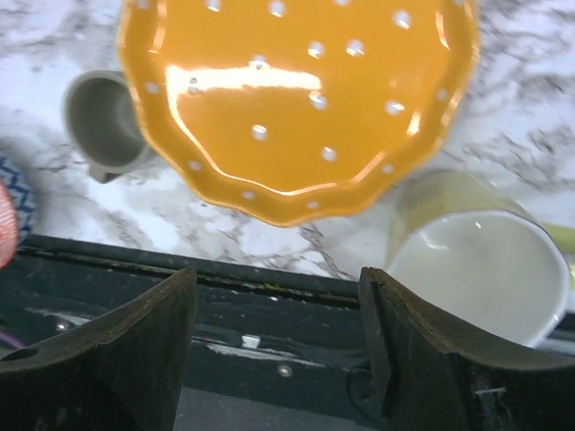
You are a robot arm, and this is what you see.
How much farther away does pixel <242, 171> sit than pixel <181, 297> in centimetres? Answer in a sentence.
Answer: Pixel <242, 171> sits 12.5 cm further back.
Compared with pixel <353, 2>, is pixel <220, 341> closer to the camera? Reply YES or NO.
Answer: NO
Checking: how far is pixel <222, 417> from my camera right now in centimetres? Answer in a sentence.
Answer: It's roughly 41.2 cm from the lens.
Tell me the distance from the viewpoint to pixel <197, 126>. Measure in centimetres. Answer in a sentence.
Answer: That's 25.3 cm.
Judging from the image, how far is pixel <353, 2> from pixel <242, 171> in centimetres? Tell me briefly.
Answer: Approximately 11.3 cm.
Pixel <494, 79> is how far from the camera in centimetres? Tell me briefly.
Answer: 25.3 cm from the camera.
